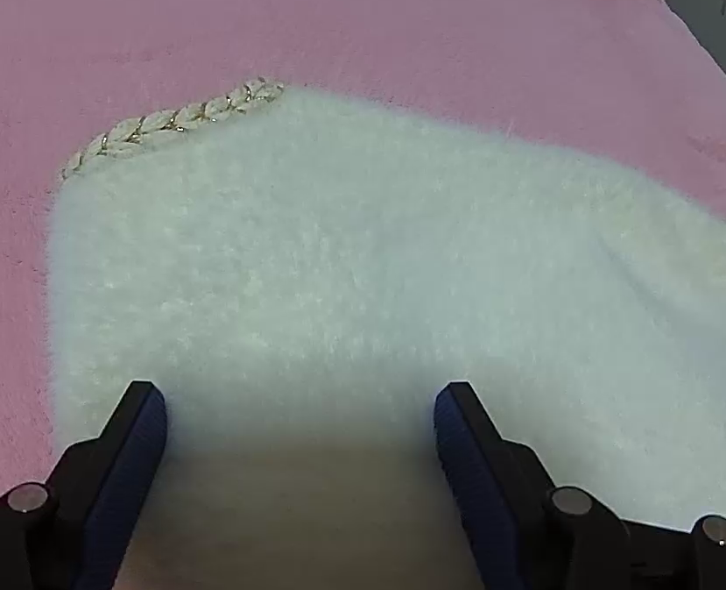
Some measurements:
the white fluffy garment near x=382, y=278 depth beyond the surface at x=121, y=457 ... 7cm
